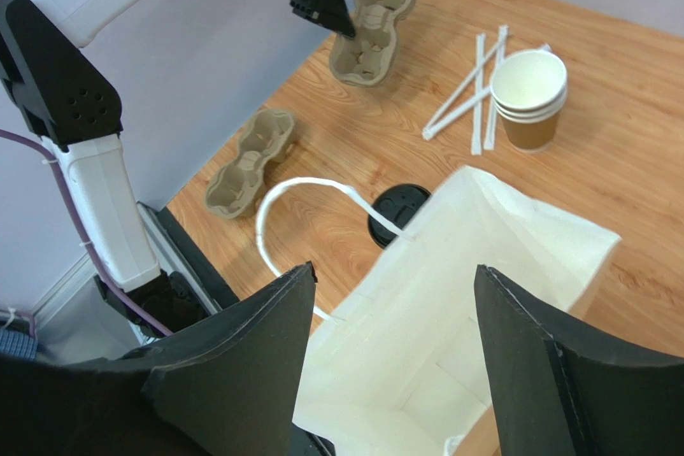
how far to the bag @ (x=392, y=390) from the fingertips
approx 33.1 centimeters
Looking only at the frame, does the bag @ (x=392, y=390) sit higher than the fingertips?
no
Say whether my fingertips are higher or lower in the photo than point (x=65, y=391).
higher
